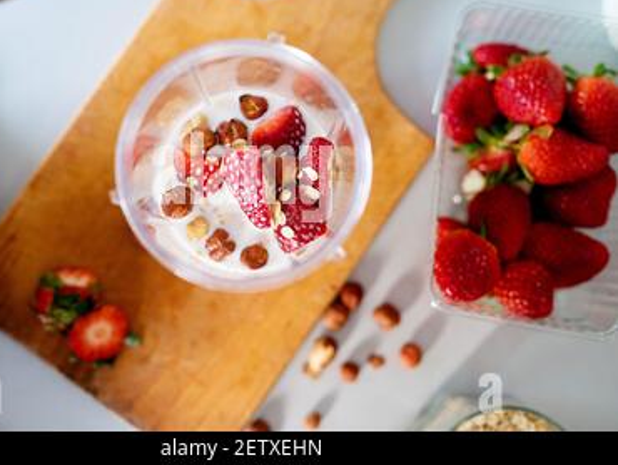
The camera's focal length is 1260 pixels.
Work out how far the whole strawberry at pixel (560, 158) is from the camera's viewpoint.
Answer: Around 56.9 cm
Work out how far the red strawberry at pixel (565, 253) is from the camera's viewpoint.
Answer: Around 58.6 cm
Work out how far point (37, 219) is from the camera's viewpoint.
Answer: Around 60.2 cm
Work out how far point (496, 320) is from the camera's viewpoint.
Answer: Around 60.0 cm
